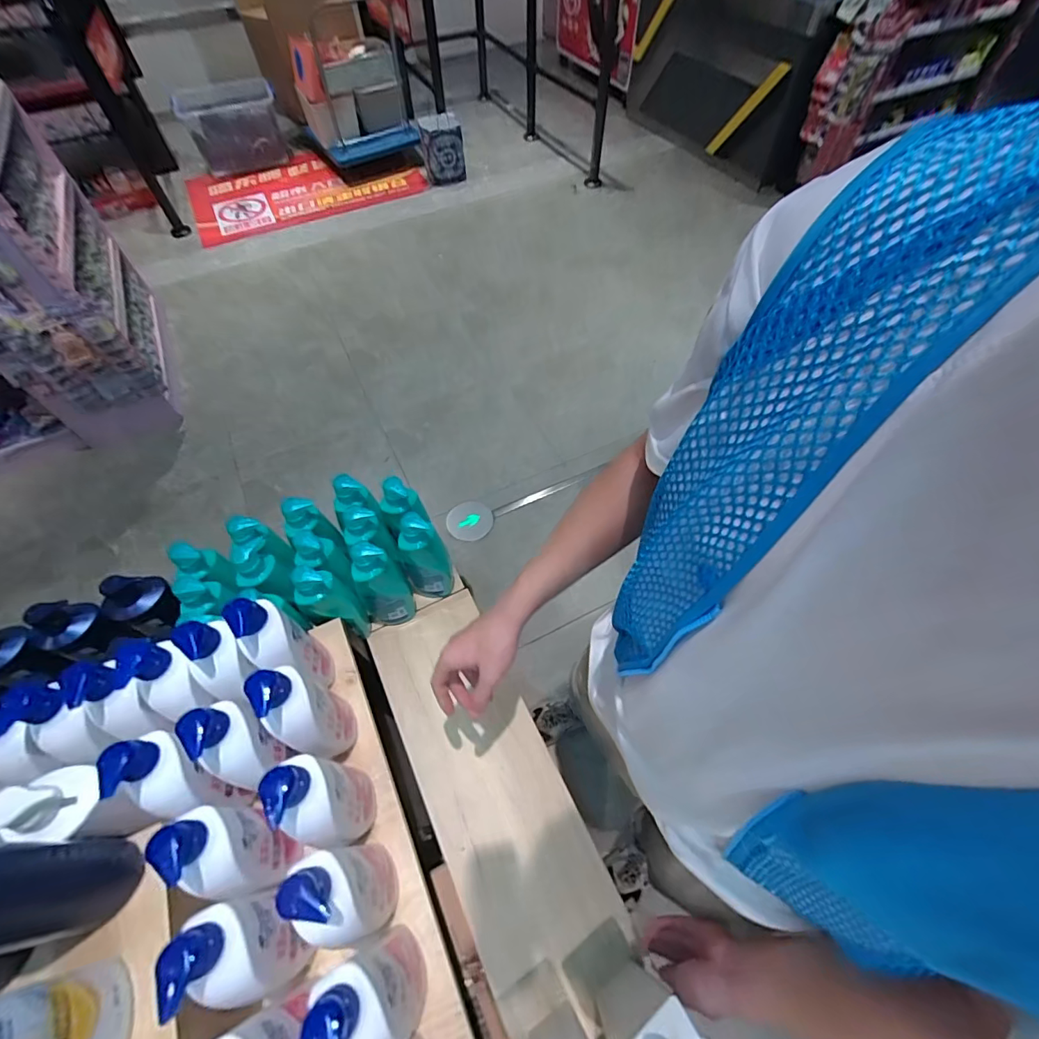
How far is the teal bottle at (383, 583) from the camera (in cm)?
78.8
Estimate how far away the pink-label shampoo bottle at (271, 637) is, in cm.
60.3
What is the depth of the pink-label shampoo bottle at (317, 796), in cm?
51.5
